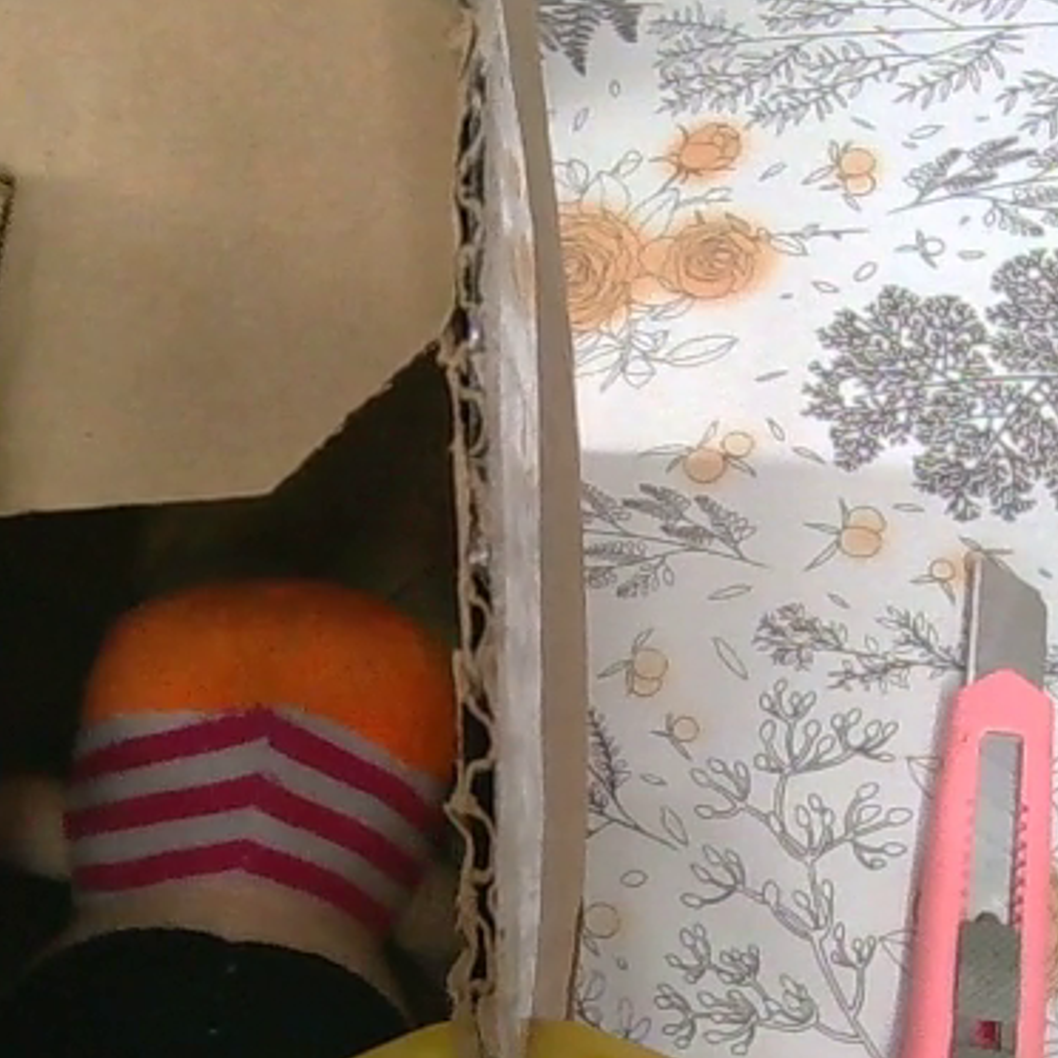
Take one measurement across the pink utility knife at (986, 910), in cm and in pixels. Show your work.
Actual size ~ 3.0 cm
Edges: (918, 907), (1048, 913)
Size in the image = sqrt((1048 - 918)**2 + (913 - 907)**2) = 130 px
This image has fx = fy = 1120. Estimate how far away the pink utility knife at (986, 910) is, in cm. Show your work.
Distance = focal length * actual size / size in the image = 1120 * 3.0 / 130 = 25.8 cm
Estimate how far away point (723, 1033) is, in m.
0.276
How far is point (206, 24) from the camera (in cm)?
14.2
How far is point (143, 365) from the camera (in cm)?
14.3
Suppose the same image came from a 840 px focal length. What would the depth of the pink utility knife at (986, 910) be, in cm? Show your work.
Distance = focal length * actual size / size in the image = 840 * 3.0 / 130 = 19.4 cm
